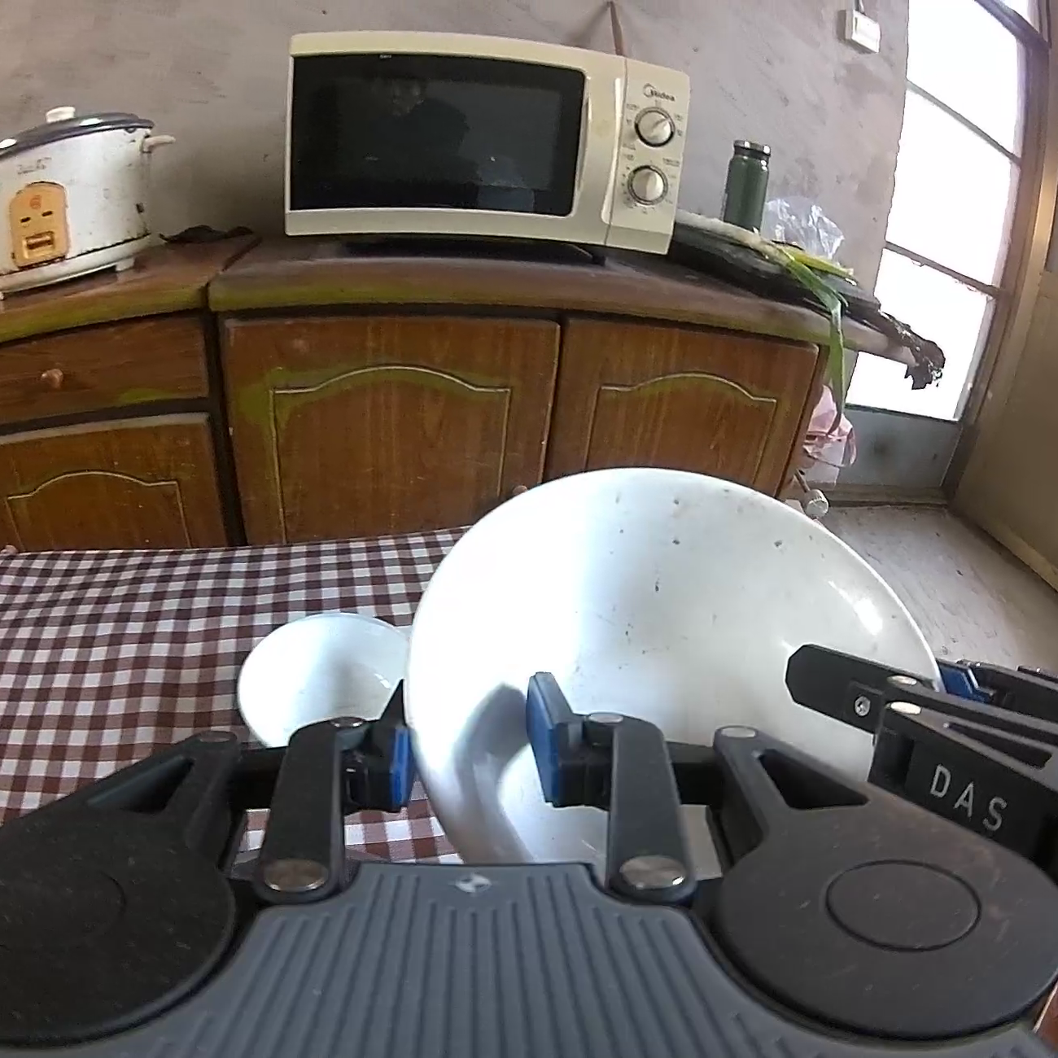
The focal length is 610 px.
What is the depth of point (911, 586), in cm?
137.2
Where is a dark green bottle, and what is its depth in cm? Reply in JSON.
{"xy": [746, 185], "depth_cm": 75.2}
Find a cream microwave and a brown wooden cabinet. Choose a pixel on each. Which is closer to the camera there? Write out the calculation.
Cream microwave: at (480, 137), depth ≈ 55.8 cm
Brown wooden cabinet: at (391, 424), depth ≈ 67.1 cm
Compare the depths: 55.8 < 67.1
Answer: cream microwave
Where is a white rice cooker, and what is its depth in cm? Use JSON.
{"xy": [61, 203], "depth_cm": 52.5}
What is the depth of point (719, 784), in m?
0.086
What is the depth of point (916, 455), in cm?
169.7
